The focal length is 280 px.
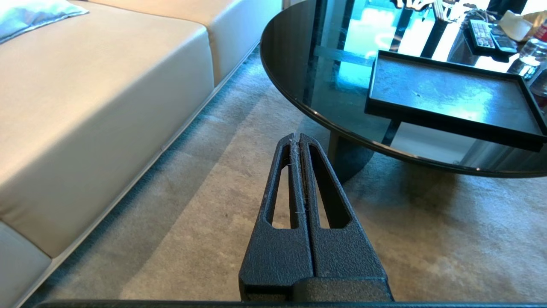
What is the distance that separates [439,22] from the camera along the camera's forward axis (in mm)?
959

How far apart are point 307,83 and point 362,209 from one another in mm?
492

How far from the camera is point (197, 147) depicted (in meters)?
1.122

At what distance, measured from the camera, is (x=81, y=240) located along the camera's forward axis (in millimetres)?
719

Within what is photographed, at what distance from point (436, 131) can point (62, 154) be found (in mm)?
772

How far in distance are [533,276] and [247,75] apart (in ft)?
4.518

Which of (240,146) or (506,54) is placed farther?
(240,146)

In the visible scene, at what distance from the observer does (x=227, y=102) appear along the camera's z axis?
1330mm

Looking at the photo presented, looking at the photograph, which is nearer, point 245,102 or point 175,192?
point 175,192

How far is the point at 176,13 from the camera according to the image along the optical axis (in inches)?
39.67

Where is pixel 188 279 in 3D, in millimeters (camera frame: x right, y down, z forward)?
(-236, 333, 782)

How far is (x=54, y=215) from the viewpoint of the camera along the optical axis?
613mm

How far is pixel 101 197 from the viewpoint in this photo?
2.369ft

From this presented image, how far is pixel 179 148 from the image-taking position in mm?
1117

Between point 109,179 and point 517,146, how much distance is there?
3.055ft

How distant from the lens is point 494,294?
0.776 m

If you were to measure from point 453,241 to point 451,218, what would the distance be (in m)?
0.089

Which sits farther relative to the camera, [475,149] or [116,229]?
[116,229]

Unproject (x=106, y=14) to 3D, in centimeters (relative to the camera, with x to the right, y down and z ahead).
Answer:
(-58.0, -50.9, 96.3)

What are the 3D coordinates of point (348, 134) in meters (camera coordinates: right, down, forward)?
(0.152, -0.052, 0.557)

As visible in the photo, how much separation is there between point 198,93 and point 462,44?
888mm

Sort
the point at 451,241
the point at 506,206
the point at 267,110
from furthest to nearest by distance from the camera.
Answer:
the point at 267,110
the point at 506,206
the point at 451,241

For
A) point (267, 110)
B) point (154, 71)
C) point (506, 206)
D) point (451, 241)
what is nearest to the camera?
point (154, 71)
